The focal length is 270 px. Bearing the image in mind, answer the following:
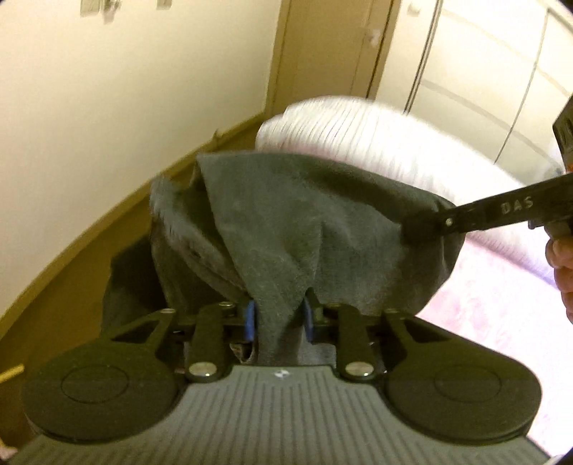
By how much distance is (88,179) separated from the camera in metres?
0.98

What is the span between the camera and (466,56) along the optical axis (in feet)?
3.96

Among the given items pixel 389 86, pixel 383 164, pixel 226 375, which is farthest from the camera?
pixel 389 86

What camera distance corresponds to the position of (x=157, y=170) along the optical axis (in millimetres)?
1404

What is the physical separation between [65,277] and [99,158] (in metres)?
0.58

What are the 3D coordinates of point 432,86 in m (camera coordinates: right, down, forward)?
(1.029, -1.018, 1.458)

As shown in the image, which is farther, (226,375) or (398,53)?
(398,53)

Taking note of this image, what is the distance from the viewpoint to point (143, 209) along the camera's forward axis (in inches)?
51.43

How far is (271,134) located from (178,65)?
2.909 ft

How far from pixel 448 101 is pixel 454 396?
6.766 ft

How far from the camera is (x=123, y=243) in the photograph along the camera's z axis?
114.3 cm

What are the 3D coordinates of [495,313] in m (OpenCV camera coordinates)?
(0.526, 0.205, 0.490)

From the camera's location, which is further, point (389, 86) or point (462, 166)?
point (389, 86)

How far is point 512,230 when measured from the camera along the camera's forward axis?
0.62 metres

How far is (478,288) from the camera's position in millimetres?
541

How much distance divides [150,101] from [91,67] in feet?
1.38

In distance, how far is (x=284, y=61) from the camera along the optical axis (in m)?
1.71

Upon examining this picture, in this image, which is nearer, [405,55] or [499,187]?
[499,187]

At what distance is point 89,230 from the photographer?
1.07 meters

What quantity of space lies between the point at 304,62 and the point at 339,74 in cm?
27.4

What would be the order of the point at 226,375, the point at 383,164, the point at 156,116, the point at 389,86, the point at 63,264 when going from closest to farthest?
the point at 226,375, the point at 383,164, the point at 63,264, the point at 156,116, the point at 389,86

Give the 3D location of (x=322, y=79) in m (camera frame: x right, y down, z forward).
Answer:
(0.278, -1.108, 1.707)

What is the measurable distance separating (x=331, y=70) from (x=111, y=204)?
1661 millimetres
